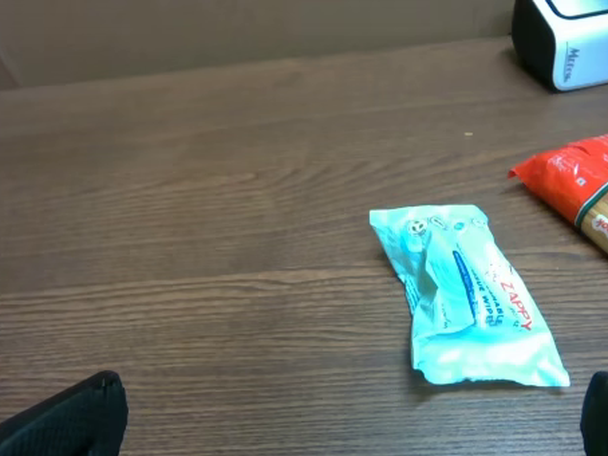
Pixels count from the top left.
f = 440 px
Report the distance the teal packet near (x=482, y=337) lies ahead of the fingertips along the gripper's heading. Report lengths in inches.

4.6in

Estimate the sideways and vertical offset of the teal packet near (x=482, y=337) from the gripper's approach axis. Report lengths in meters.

right: 0.074m, down: 0.077m

